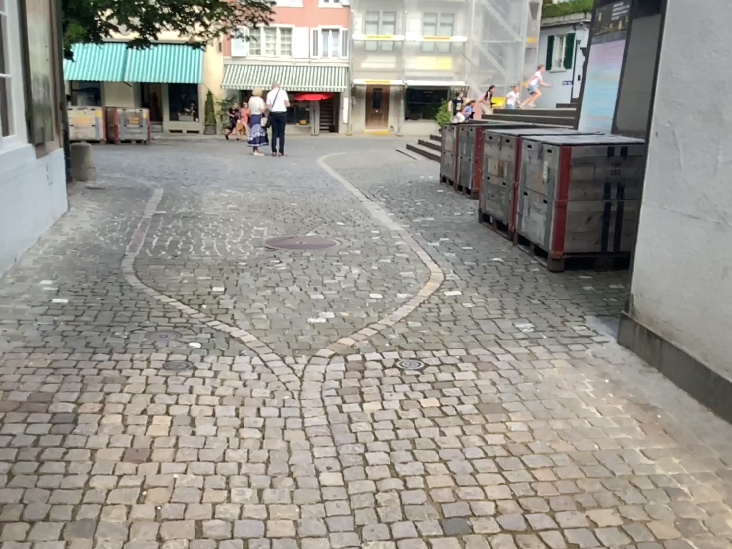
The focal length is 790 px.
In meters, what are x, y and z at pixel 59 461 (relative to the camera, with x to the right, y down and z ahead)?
(-1.14, 0.69, 2.84)

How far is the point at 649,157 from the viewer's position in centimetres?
402

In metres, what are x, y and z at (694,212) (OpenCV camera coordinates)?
(1.48, -0.28, 3.66)

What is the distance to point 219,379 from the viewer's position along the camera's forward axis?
12.3ft

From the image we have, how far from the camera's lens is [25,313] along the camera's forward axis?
4413mm

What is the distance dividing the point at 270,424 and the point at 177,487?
631mm

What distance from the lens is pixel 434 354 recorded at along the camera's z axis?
4.14m

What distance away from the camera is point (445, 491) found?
2.80 meters

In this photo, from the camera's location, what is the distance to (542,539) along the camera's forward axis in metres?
2.51

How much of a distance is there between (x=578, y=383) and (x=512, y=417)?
1.75ft

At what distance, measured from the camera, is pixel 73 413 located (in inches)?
128

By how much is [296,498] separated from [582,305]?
2773mm

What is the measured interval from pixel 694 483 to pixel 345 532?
4.26 feet

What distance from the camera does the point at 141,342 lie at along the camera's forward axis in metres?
4.14

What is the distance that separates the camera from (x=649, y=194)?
3.98 m

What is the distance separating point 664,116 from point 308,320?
2.18 m

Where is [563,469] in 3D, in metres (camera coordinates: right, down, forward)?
(0.74, 0.73, 2.97)
